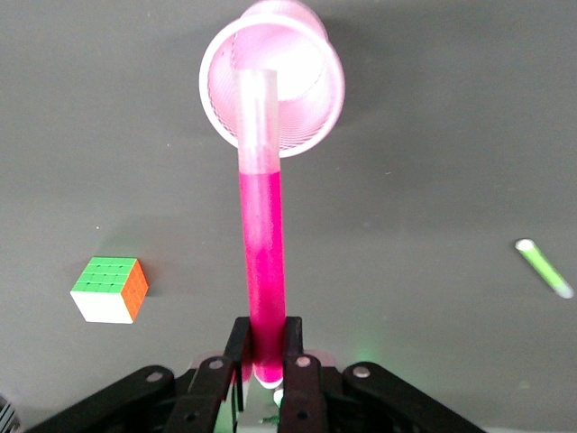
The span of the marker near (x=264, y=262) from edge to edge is 1.5 centimeters.
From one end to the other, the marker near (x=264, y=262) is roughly 12.4 centimeters.
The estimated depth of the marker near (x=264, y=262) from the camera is 13.3 centimeters.
